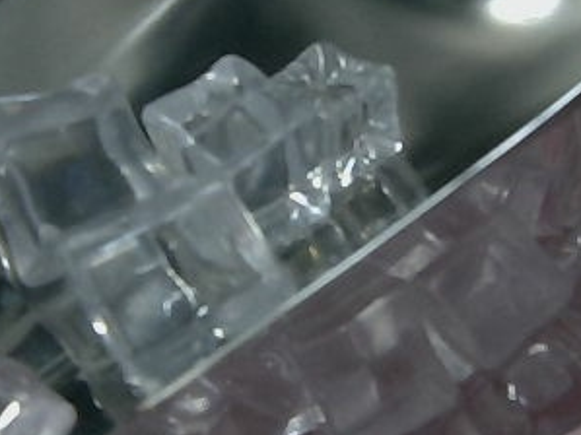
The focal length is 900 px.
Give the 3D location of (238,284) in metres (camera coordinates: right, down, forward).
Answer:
(-0.007, 0.010, 0.130)

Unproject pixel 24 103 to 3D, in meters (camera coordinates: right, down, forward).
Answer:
(-0.039, -0.017, 0.137)

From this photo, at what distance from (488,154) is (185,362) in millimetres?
62

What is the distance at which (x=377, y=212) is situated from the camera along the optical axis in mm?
143

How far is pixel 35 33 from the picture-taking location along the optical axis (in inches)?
6.55

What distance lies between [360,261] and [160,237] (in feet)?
0.101

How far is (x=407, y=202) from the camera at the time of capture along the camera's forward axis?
0.144m

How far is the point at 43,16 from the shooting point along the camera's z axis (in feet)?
0.550

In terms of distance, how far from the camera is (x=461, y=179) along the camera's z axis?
0.483 feet

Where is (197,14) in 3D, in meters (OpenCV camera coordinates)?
(-0.018, -0.039, 0.172)

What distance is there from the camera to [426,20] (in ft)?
0.553

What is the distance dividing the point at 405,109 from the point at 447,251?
0.027 metres

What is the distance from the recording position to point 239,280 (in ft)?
0.429

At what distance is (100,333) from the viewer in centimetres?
12.6

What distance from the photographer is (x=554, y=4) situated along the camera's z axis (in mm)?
162
